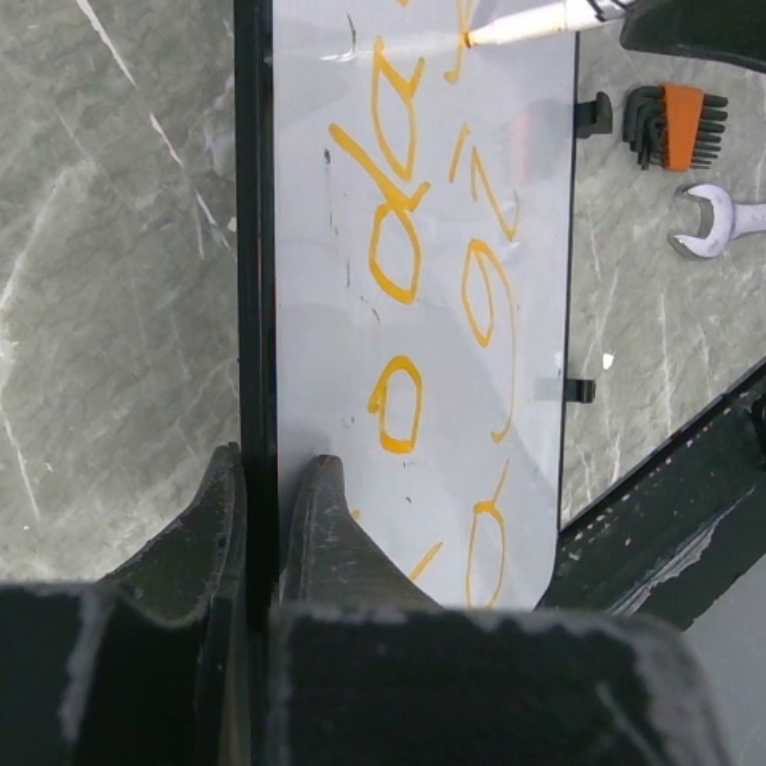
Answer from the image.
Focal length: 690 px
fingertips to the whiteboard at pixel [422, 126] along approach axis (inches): 3.4
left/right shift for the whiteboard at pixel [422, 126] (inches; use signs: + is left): -1.3
